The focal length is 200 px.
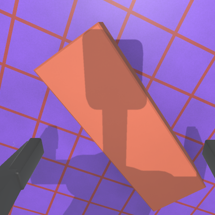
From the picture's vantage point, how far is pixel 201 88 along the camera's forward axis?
0.138 m

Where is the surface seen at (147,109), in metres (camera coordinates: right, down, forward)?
(0.024, 0.001, 0.116)

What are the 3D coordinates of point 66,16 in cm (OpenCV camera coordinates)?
(-2.5, -5.7, 12.7)

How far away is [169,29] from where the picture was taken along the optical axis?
12.5cm

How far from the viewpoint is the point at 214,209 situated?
18.3 cm

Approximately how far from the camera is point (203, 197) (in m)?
0.178

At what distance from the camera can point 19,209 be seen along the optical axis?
19.6 cm

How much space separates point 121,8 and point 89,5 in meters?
0.019

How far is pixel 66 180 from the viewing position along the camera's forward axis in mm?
179

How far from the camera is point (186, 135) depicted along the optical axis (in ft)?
0.505

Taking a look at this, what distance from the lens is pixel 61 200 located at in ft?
0.620

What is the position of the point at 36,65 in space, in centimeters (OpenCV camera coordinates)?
(-4.8, -2.9, 14.0)

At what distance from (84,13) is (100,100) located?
5.6 centimetres

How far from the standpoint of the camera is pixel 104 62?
0.352 ft

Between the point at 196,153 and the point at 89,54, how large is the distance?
119 millimetres
